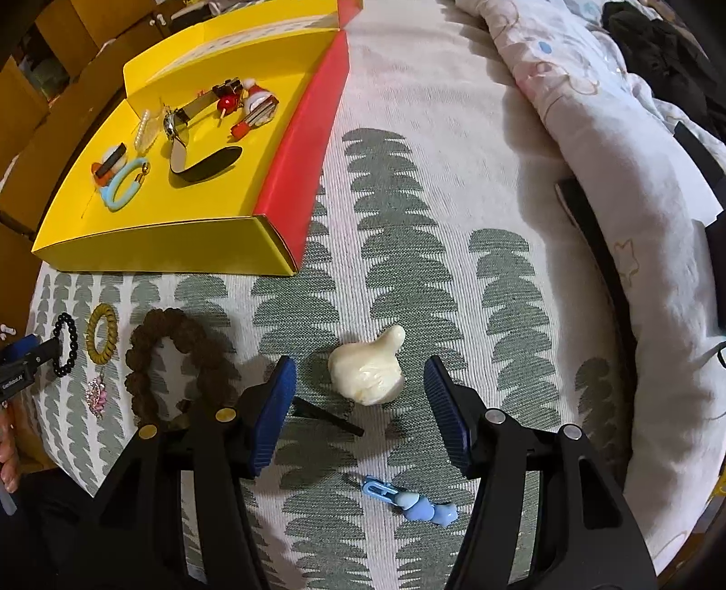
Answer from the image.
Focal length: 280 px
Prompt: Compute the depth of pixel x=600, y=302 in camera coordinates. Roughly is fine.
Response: 15 centimeters.

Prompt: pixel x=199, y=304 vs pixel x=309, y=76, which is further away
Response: Pixel x=309, y=76.

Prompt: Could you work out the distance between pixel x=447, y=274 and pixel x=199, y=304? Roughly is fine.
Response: 15 centimeters.

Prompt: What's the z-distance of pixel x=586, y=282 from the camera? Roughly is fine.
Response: 16 centimeters.

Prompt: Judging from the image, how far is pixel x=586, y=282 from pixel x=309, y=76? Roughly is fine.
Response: 32 centimeters.

